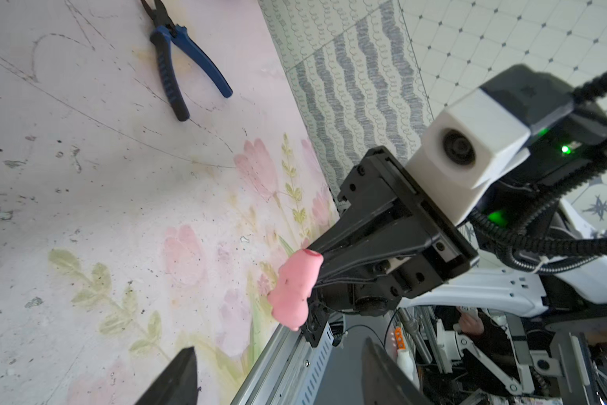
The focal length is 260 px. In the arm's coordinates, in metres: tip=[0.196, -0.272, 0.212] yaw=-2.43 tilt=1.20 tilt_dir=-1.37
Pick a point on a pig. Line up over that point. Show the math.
Pig: pixel (294, 292)
Where the gripper would land: (79, 360)
Gap right in the image ≈ 0.041 m
Gap up in the image ≈ 0.032 m
Image right, in the arm's axes = (cos(yaw), sin(yaw)) = (cos(-2.43), sin(-2.43)) = (-0.757, -0.653)
Image up, in the arm's axes = (-sin(yaw), cos(yaw)) = (0.653, -0.757)
Move = gap right × image right + gap up × image up = 0.041 × (-0.757, -0.653) + 0.032 × (0.653, -0.757) = (-0.010, -0.051) m
New position = tip + move = (0.196, -0.272) + (-0.010, -0.051) = (0.186, -0.323) m
Distance to move = √((-0.010)² + (-0.051)²) = 0.052 m
Lined up before moving (within 0.02 m)? 0.052 ≥ 0.02, so no
